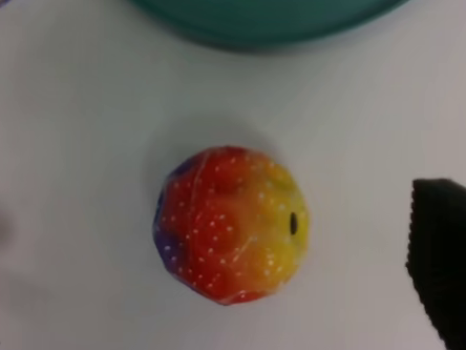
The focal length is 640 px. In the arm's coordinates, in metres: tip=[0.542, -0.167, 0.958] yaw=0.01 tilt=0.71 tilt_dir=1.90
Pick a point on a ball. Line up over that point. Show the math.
Ball: at (232, 223)
Spot straight below the gripper: (278, 284)
Offset right in the image ≈ -0.016 m
Offset up in the image ≈ 0.023 m
Image right, in the arm's axes = (cos(yaw), sin(yaw)) = (cos(0.01), sin(0.01)) = (1.000, 0.010)
Image up, in the arm's axes = (-sin(yaw), cos(yaw)) = (-0.010, 1.000)
Move = offset right · image right + offset up · image up = -0.016 · (1.000, 0.010) + 0.023 · (-0.010, 1.000) = (-0.016, 0.023) m
Goal = tip + move = (0.542, -0.167) + (-0.016, 0.023) = (0.526, -0.144) m
Distance to move = √((-0.016)² + 0.023²) = 0.028 m
Lined up to begin with (within 0.02 m)? 0.028 ≥ 0.02, so no
